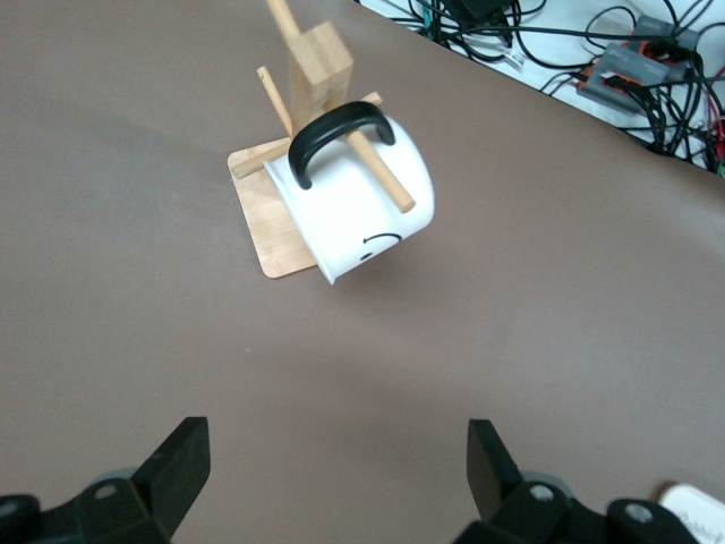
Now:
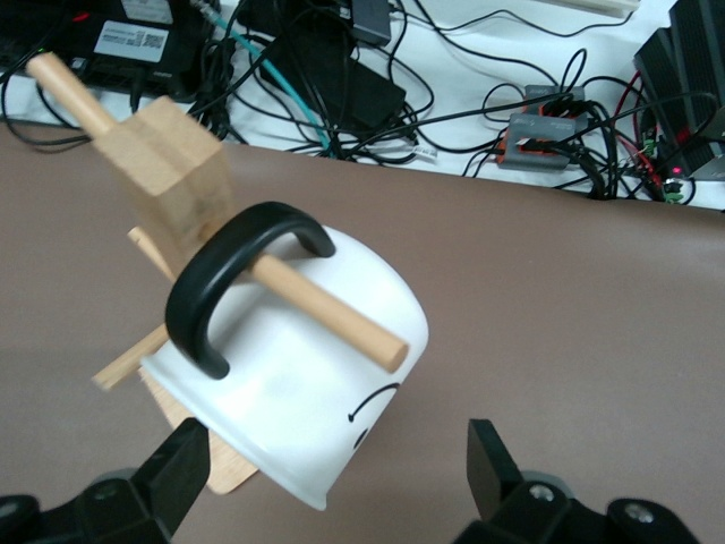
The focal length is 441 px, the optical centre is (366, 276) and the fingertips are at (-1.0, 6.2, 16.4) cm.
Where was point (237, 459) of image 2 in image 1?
[285, 258]
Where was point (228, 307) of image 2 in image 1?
[325, 152]
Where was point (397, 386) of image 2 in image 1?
[400, 237]
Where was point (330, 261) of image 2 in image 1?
[390, 147]
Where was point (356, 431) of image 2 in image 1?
[364, 249]
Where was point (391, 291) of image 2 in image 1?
[418, 173]
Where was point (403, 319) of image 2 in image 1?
[420, 191]
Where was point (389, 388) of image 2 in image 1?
[394, 235]
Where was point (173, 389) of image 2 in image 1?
[280, 186]
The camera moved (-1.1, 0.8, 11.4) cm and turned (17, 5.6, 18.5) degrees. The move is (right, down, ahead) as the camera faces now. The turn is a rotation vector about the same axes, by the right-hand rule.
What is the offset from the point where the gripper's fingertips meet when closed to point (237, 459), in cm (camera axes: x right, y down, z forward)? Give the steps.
In image 1: (285, 258)
Lens distortion: small, but the shift is too small to rely on once the turn is undone
Depth ≈ 39.1 cm
Right of the camera ≈ -11.5 cm
Down from the camera ≈ 16.4 cm
Offset = (right, down, depth) - fingertips = (-11.5, 16.4, 39.1) - (-1.0, 6.2, 16.4) = (-10.5, 10.2, 22.7) cm
Would closing now pinch that exact spot? no
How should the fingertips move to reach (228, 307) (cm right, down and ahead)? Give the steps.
In image 1: (325, 152)
Lens distortion: small
Without the rotation = (325, 152) rotated by (-17, -5.6, -18.5) degrees = (267, 309)
Disparity in x = 267 - 228 = 39 px
Pixels from centre = 267 - 366 = -99 px
Depth = (focal length · move right - pixels from centre · move ahead) / disparity = (441 · (-1.1) - (-99) · 11.4) / 39 = (-485.1 - (-1128.6)) / 39 = 643.5 / 39 = 16.5 cm
Right of the camera = (x - centre x) · depth / focal length = (228 - 366) · 16.5 / 441 = -5.2 cm
Down from the camera = (y - centre y) · depth / focal length = (307 - 276) · 16.5 / 441 = 1.2 cm
Offset = (right, down, depth) - fingertips = (-5.2, 1.2, 16.5) - (-1.0, 6.2, 16.4) = (-4.2, -5.0, 0.1) cm
Would closing now pinch that exact spot? no
